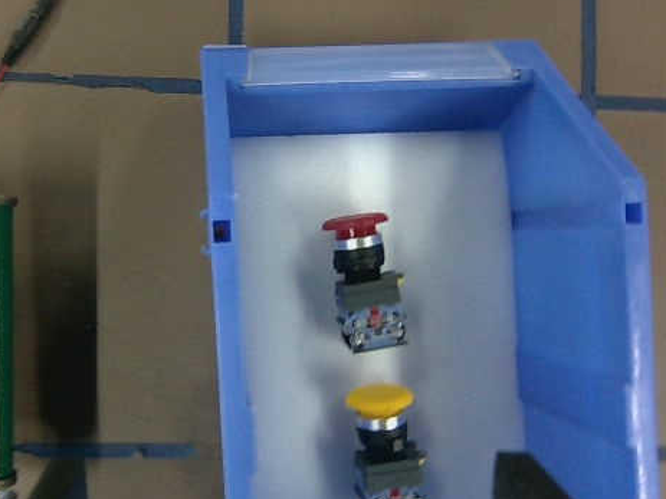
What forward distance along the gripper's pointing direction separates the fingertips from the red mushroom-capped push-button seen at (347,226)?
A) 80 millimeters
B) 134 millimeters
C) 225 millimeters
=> C
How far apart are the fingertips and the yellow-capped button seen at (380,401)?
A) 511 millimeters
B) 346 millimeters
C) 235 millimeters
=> C
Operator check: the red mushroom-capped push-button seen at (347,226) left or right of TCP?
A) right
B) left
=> A
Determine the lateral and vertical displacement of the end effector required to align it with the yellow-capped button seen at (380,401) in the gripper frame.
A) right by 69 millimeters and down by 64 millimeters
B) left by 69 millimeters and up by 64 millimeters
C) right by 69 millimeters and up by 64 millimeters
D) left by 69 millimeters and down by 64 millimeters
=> A
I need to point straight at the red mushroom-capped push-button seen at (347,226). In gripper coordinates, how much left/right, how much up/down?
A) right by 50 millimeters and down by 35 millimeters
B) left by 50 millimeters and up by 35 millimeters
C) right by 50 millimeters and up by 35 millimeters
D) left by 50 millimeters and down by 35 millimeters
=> C
